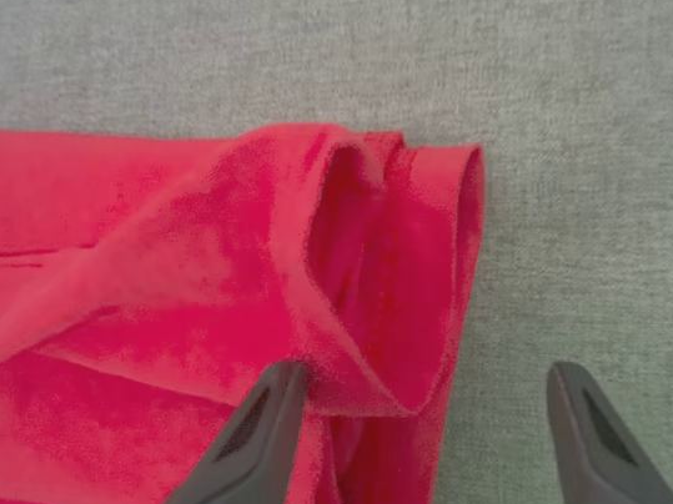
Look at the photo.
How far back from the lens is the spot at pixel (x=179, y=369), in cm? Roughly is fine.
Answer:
~15 cm.
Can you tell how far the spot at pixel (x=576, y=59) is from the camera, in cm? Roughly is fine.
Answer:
~14 cm.
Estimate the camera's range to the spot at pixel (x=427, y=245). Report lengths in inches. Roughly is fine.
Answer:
~5 in.
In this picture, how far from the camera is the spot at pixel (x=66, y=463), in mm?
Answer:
~159 mm.
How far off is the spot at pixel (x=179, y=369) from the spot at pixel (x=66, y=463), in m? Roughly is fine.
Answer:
~0.04 m.
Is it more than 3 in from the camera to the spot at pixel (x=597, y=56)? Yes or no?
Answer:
Yes.
